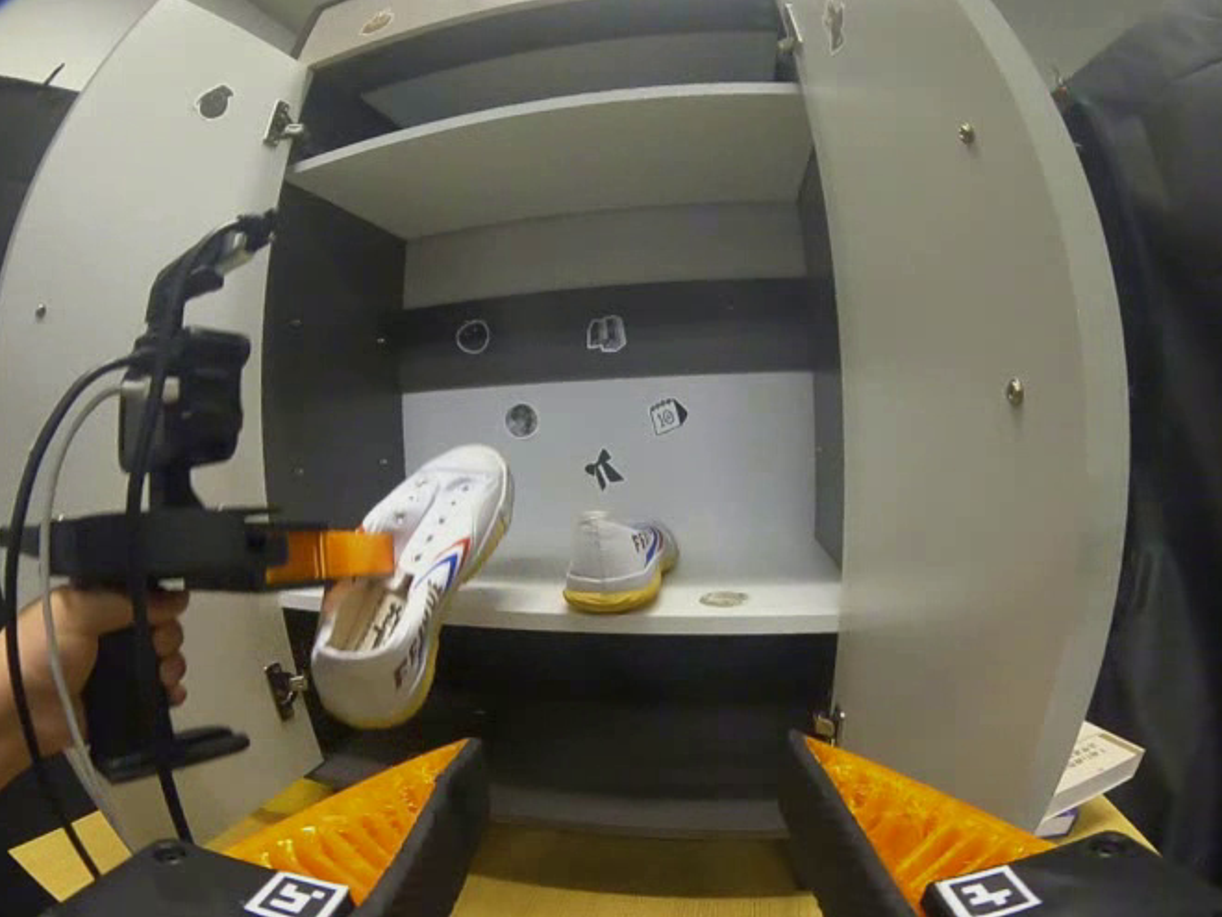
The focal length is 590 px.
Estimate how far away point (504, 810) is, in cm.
43.9
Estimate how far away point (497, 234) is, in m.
0.625
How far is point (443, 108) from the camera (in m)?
0.527
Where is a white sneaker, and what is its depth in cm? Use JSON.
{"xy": [624, 549], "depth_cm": 40.0}
